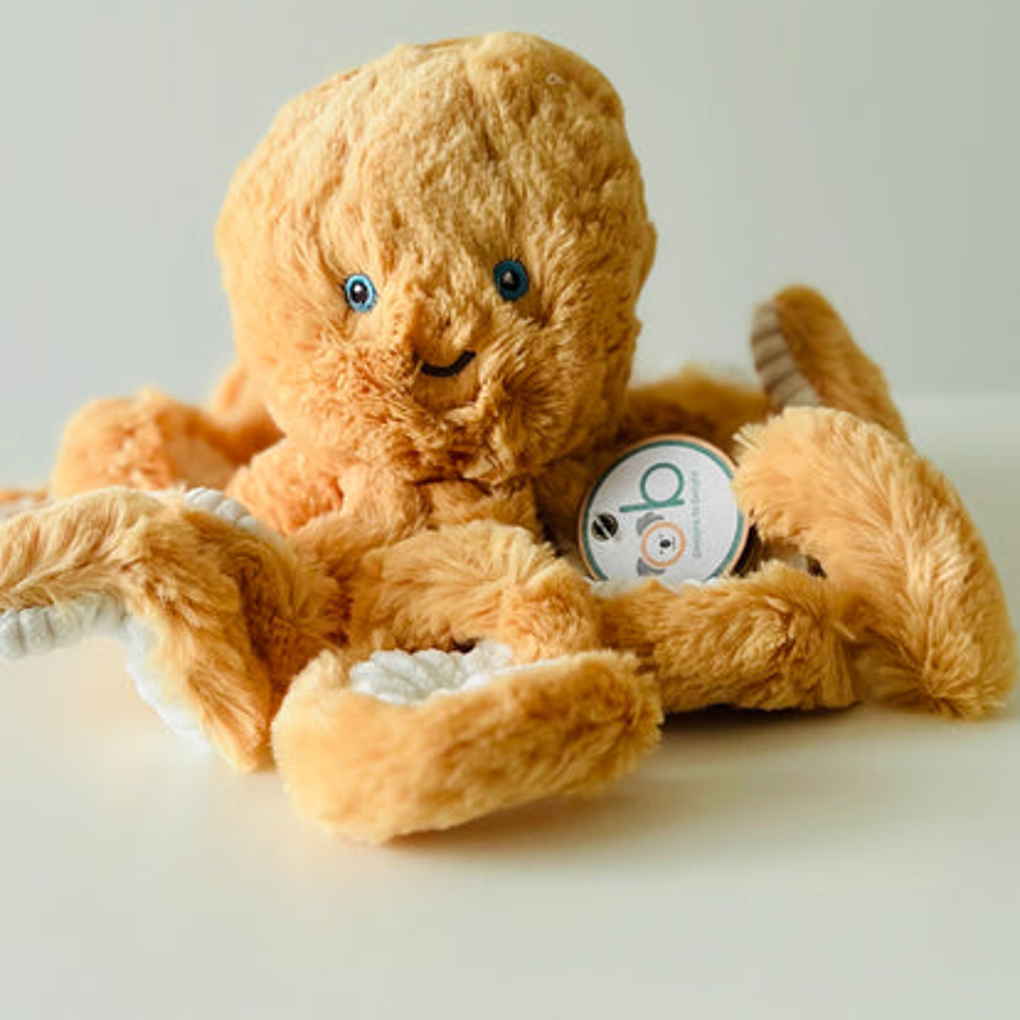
- Please report the distance between the lens and the round product tag. Tell me briefly.
- Roughly 814 mm from the viewpoint.
- What is the depth value of the point at (681,471)? Tell me briefly.
- 821 mm or so.
- Estimate the distance from the camera to the tan colored plush. Tell me briefly.
- About 804 mm from the camera.
- Compared with the point at (422,787), is the point at (439,67) closer to the camera?
- no
- Give the depth of the point at (927,703) relative to the camera. Tell me briefly.
- Roughly 776 mm.
- what's the real distance the tan colored plush at (476,471) to the round product tag at (663,513)
Tell me briefly.
- approx 60 mm
